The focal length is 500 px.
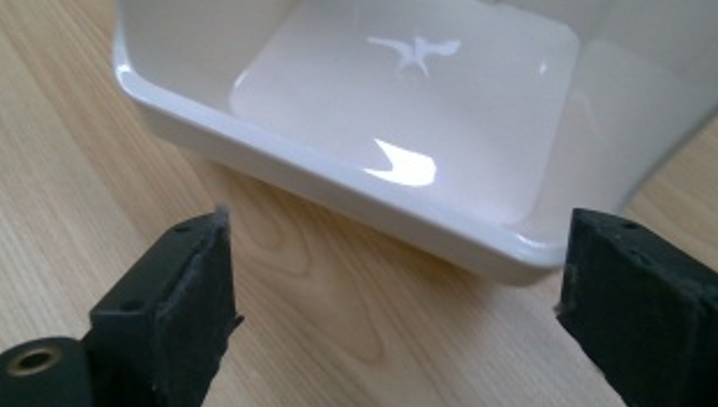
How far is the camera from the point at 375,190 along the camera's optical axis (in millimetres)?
125

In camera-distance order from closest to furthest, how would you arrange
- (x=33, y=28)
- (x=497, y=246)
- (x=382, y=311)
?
(x=497, y=246) → (x=382, y=311) → (x=33, y=28)

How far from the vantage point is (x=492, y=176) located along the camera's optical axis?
7.75 inches

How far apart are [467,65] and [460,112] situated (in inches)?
1.00

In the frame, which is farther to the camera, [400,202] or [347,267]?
[347,267]

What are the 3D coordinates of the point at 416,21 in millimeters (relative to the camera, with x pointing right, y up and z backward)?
(26, 83, -229)

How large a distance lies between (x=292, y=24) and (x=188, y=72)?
0.067 m

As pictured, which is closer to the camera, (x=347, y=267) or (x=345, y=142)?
(x=347, y=267)

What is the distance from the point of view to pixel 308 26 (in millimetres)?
225

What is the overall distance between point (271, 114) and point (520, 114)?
10.4 cm

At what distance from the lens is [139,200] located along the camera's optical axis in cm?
17.7

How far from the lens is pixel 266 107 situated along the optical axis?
20.3 centimetres

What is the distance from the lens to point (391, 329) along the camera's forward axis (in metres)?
0.163

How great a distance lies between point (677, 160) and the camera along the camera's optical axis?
0.696 feet

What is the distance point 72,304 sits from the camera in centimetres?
15.7

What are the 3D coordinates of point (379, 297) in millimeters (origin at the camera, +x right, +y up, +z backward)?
(7, -31, -168)

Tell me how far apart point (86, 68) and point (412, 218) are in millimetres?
161

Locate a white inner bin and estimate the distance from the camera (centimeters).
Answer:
(409,77), 21.6 centimeters
